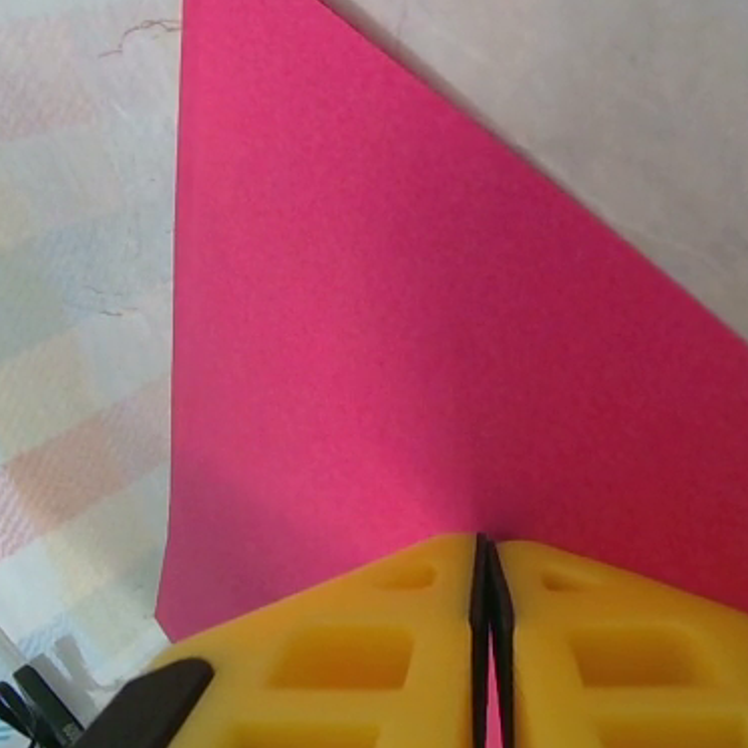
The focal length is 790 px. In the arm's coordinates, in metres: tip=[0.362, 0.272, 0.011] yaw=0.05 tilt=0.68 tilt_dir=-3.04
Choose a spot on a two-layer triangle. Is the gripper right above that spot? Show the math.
Two-layer triangle: at (453, 334)
Going straight down, the gripper lands at: (500, 569)
Gap right in the picture ~ -0.004 m
Gap up in the picture ~ 0.032 m
Picture right, in the arm's axes = (cos(yaw), sin(yaw)) = (cos(0.05), sin(0.05)) = (0.999, 0.050)
Picture up, in the arm's axes = (-sin(yaw), cos(yaw)) = (-0.050, 0.999)
Move = gap right * picture right + gap up * picture up = -0.004 * (0.999, 0.050) + 0.032 * (-0.050, 0.999) = (-0.006, 0.032) m
New position = tip + move = (0.362, 0.272) + (-0.006, 0.032) = (0.356, 0.304) m
Length of the move = sqrt((-0.006)**2 + 0.032**2) = 0.033 m
Lined up (within 0.02 m)? 0.033 >= 0.02, so no
